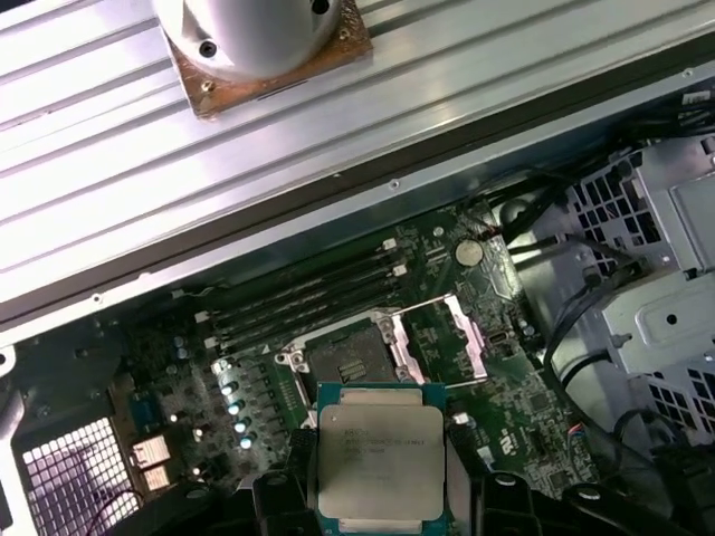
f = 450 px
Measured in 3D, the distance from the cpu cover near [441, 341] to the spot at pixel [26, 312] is 10.0 inches.
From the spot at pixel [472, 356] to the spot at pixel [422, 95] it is 8.6 inches.
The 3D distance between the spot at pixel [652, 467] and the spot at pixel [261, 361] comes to 11.3 inches.
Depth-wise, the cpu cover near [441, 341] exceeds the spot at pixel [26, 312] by 5.7 inches.
